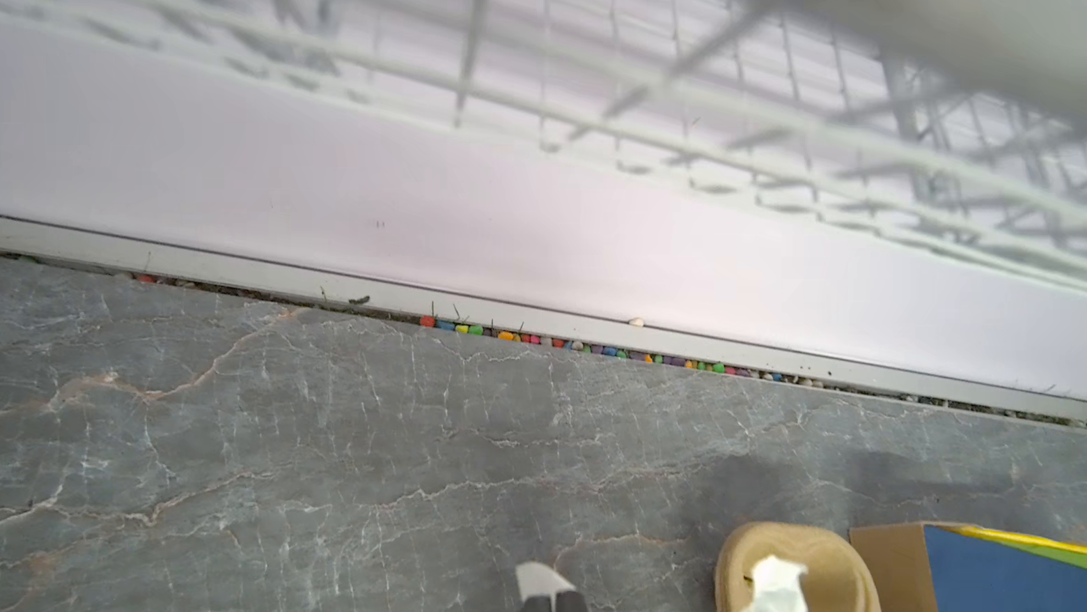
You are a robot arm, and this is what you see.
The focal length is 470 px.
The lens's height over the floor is 30.9 centimeters.
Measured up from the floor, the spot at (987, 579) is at 4.8 centimeters.
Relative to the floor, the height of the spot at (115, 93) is 10.4 centimeters.
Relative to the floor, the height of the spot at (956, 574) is 5.1 centimeters.
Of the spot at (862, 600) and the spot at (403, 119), the spot at (862, 600) is lower.
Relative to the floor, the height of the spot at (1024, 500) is 0.0 centimeters.
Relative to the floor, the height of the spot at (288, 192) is 5.8 centimeters.
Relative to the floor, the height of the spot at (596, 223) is 8.3 centimeters.
